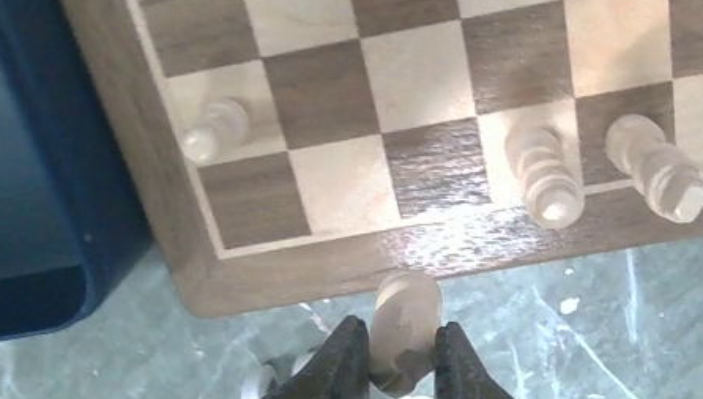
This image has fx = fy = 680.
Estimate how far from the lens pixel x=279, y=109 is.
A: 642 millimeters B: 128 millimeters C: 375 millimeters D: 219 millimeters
D: 219 millimeters
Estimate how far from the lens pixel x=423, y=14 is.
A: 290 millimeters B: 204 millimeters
B: 204 millimeters
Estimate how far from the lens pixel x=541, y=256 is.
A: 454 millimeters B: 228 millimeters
B: 228 millimeters
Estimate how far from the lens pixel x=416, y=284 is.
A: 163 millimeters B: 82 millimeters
A: 163 millimeters
